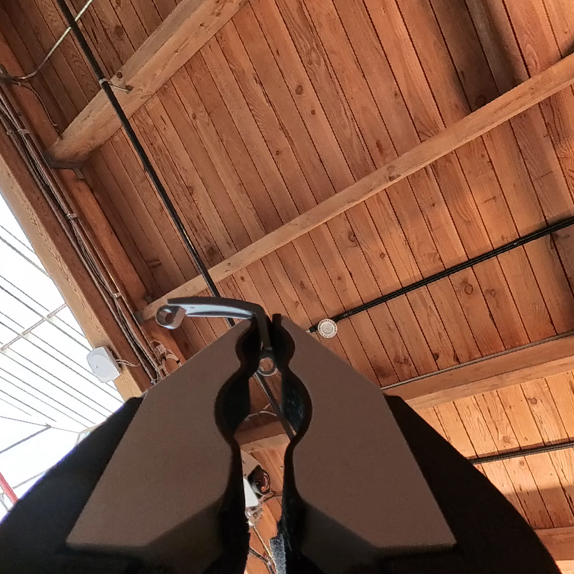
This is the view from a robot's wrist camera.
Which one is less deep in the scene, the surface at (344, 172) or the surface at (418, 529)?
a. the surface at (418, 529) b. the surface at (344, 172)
a

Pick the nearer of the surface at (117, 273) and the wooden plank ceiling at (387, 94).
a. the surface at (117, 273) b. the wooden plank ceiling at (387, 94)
b

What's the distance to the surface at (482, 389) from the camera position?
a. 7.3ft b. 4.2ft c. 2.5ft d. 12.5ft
a

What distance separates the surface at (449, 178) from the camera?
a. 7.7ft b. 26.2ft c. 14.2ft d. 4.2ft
a

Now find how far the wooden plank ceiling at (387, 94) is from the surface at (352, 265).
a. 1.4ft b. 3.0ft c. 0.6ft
b

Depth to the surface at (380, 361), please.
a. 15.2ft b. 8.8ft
b

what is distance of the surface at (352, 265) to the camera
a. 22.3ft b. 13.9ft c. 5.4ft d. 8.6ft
d

